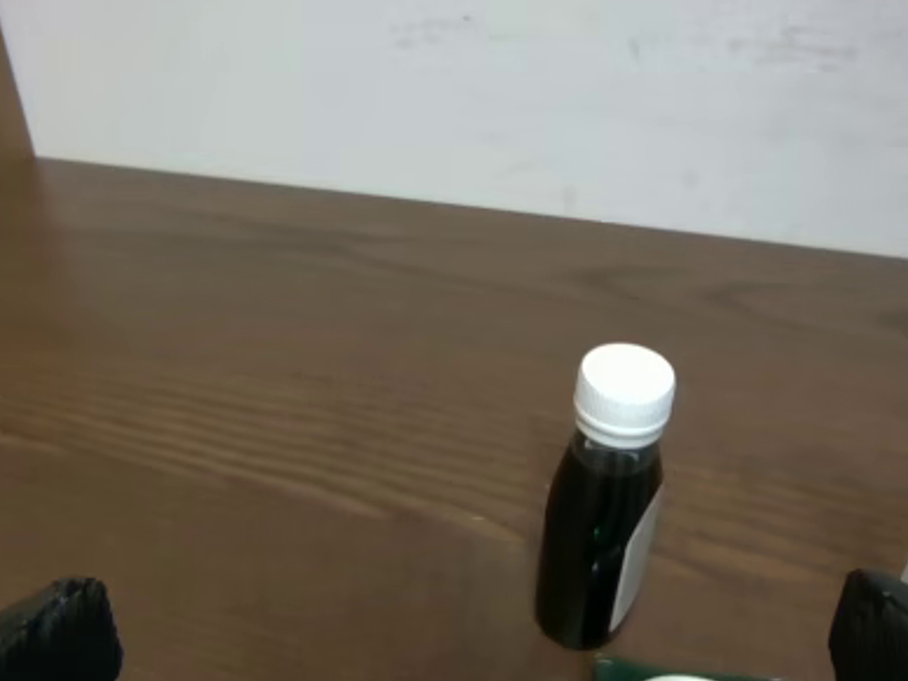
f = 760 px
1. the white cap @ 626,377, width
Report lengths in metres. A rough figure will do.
0.03 metres
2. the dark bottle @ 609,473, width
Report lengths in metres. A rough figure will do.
0.03 metres
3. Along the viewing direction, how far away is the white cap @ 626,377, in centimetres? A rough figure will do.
23 centimetres
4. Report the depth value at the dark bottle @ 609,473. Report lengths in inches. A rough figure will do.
9 inches
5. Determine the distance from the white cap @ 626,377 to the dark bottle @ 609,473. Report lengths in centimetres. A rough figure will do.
3 centimetres
